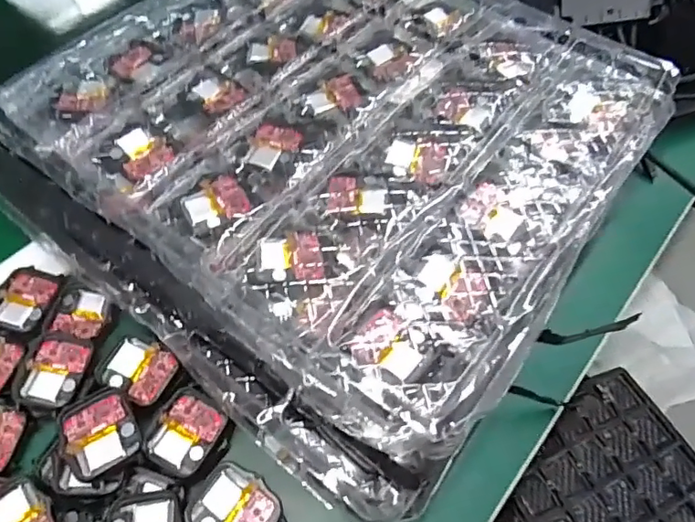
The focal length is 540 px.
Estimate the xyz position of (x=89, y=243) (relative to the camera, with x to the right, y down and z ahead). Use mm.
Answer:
(-154, -11, 320)

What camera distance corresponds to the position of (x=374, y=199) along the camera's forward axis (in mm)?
319

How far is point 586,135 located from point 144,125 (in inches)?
11.11

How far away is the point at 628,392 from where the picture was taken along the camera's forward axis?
0.914 meters

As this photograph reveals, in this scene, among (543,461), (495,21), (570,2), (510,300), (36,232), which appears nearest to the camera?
(510,300)

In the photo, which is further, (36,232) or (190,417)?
(36,232)

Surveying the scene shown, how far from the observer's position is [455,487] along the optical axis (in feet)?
1.060

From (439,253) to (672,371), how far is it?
103.6 cm

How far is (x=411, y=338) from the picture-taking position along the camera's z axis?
278mm

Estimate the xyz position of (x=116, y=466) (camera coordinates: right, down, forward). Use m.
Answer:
(-0.121, 0.107, 0.284)

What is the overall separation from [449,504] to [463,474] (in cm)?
1.9

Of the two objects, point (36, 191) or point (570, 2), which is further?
point (570, 2)

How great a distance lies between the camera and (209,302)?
27.6 cm

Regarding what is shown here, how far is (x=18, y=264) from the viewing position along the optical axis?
1.172 ft

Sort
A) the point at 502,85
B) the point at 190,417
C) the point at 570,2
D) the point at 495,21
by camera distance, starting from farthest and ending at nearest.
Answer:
the point at 570,2 > the point at 495,21 > the point at 502,85 > the point at 190,417

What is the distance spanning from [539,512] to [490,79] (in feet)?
2.194

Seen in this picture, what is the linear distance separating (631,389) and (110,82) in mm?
901

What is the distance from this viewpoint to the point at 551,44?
397mm

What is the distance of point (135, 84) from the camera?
0.365 meters

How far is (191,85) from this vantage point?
364 millimetres

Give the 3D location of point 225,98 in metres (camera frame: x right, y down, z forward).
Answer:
(-0.082, -0.110, 0.359)

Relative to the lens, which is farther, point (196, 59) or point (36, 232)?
point (196, 59)

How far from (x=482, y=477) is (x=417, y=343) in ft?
0.341
